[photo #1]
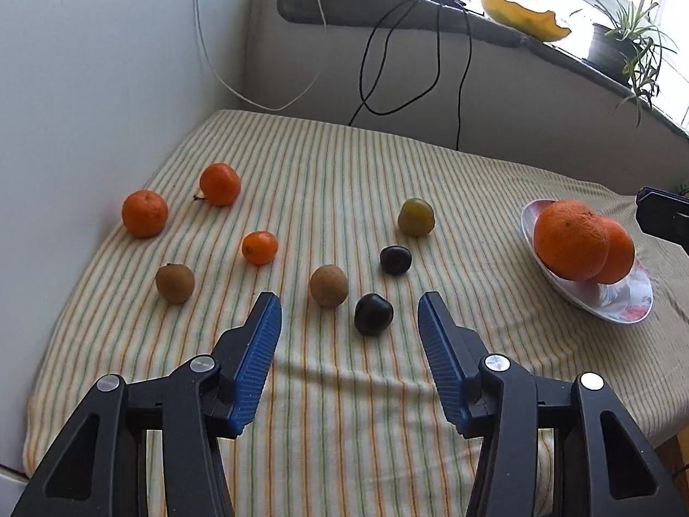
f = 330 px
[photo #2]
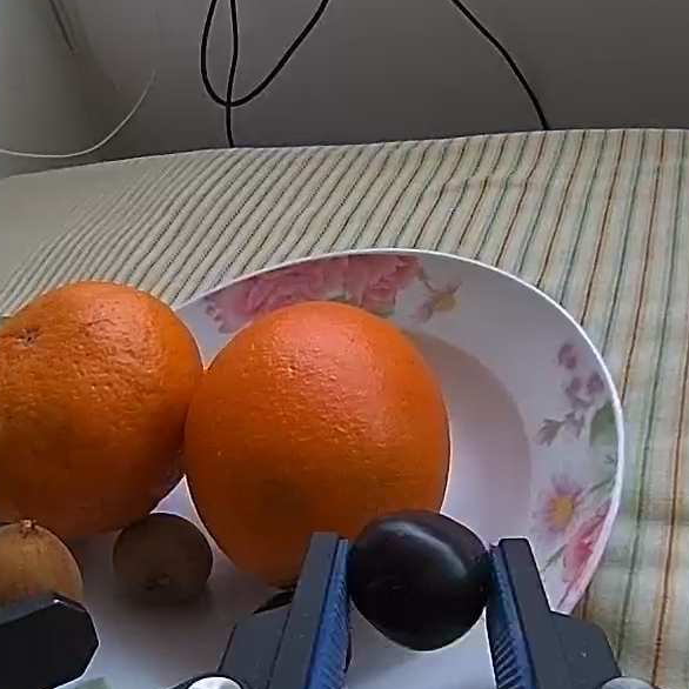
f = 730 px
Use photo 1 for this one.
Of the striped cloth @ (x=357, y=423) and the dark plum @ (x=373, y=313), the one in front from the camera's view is the striped cloth.
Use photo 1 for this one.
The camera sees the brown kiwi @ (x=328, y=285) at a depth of 206 millimetres.
